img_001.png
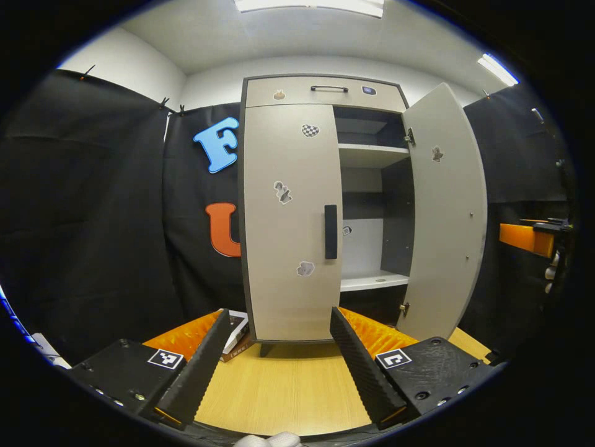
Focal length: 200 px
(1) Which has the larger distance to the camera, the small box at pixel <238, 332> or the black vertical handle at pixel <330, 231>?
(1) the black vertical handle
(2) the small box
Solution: (2) the small box
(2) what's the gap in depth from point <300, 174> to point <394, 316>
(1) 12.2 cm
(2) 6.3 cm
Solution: (1) 12.2 cm
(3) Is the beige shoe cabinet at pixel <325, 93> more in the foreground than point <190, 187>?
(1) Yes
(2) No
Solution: (1) Yes
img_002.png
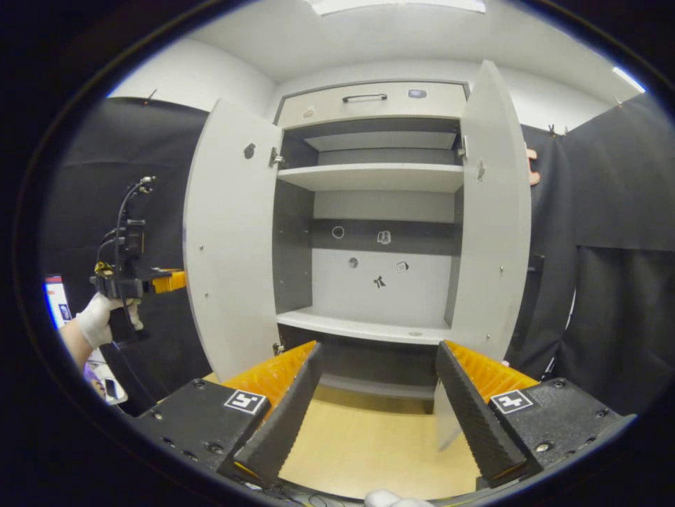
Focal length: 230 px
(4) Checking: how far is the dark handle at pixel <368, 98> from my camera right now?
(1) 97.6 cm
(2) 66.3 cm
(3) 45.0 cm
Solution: (3) 45.0 cm
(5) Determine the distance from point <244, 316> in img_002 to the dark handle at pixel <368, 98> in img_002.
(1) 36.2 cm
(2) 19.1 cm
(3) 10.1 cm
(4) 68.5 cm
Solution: (4) 68.5 cm
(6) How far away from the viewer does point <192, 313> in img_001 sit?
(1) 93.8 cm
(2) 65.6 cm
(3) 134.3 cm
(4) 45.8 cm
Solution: (1) 93.8 cm
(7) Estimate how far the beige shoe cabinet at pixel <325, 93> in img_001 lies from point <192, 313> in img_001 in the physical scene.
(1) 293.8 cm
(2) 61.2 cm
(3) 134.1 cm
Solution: (3) 134.1 cm
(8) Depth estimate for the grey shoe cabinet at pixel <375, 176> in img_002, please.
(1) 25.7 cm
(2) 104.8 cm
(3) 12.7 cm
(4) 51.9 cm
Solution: (4) 51.9 cm
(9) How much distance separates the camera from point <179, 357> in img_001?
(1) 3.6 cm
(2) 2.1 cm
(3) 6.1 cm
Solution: (3) 6.1 cm
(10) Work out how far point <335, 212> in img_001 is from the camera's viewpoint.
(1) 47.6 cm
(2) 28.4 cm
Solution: (1) 47.6 cm
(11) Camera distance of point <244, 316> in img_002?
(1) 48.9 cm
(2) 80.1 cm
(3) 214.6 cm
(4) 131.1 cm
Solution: (1) 48.9 cm
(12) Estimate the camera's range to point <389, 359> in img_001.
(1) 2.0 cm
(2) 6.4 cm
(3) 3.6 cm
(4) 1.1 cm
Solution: (2) 6.4 cm
